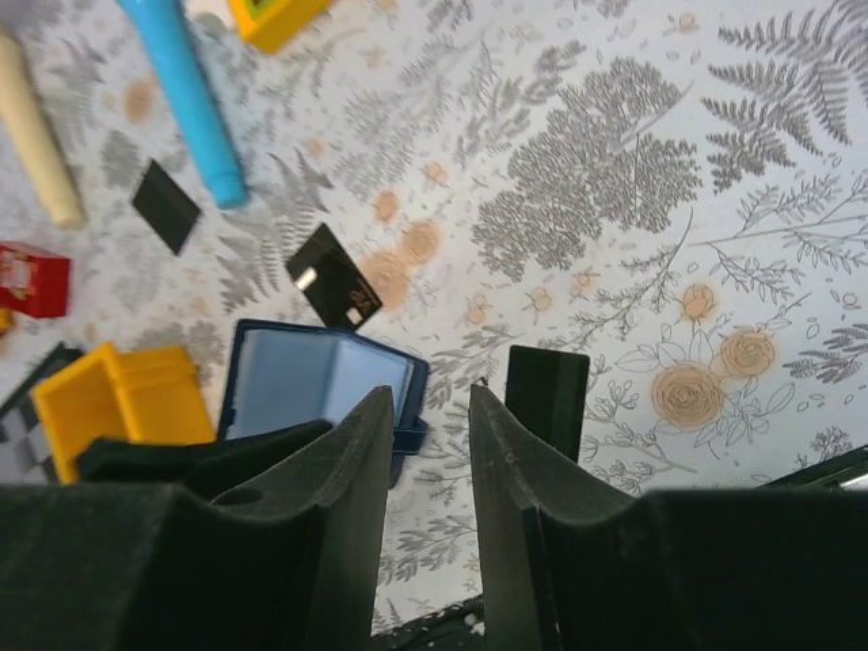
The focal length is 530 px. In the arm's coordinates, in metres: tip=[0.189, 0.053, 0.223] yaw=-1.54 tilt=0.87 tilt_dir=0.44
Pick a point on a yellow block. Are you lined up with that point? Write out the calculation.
Yellow block: pixel (269, 23)
Spot straight below the gripper: (574, 335)
Error right in the picture ≈ -0.222 m
Error up in the picture ≈ 0.226 m
Picture right, in the arm's axes = (cos(yaw), sin(yaw)) = (cos(-1.54), sin(-1.54)) = (0.031, -1.000)
Picture up, in the arm's axes = (-sin(yaw), cos(yaw)) = (1.000, 0.031)
Move = error right · picture right + error up · picture up = -0.222 · (0.031, -1.000) + 0.226 · (1.000, 0.031) = (0.219, 0.229) m
New position = tip + move = (0.189, 0.053) + (0.219, 0.229) = (0.408, 0.282) m
Distance to move = √(0.219² + 0.229²) = 0.317 m
Lined up (within 0.02 m)? 0.317 ≥ 0.02, so no
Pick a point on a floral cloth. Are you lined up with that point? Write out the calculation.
Floral cloth: pixel (621, 182)
Spot straight below the gripper: (574, 335)
Error right in the picture ≈ 0.027 m
Error up in the picture ≈ 0.095 m
Picture right, in the arm's axes = (cos(yaw), sin(yaw)) = (cos(-1.54), sin(-1.54)) = (0.031, -1.000)
Picture up, in the arm's axes = (-sin(yaw), cos(yaw)) = (1.000, 0.031)
Move = error right · picture right + error up · picture up = 0.027 · (0.031, -1.000) + 0.095 · (1.000, 0.031) = (0.096, -0.024) m
New position = tip + move = (0.189, 0.053) + (0.096, -0.024) = (0.285, 0.029) m
Distance to move = √(0.096² + (-0.024)²) = 0.099 m
Lined up (within 0.02 m)? 0.099 ≥ 0.02, so no
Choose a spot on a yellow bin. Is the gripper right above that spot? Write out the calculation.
Yellow bin: pixel (140, 396)
Spot straight below the gripper: (574, 335)
Error right in the picture ≈ -0.332 m
Error up in the picture ≈ -0.058 m
Picture right, in the arm's axes = (cos(yaw), sin(yaw)) = (cos(-1.54), sin(-1.54)) = (0.031, -1.000)
Picture up, in the arm's axes = (-sin(yaw), cos(yaw)) = (1.000, 0.031)
Move = error right · picture right + error up · picture up = -0.332 · (0.031, -1.000) + (-0.058) · (1.000, 0.031) = (-0.068, 0.330) m
New position = tip + move = (0.189, 0.053) + (-0.068, 0.330) = (0.121, 0.383) m
Distance to move = √((-0.068)² + 0.330²) = 0.337 m
Lined up (within 0.02 m)? 0.337 ≥ 0.02, so no
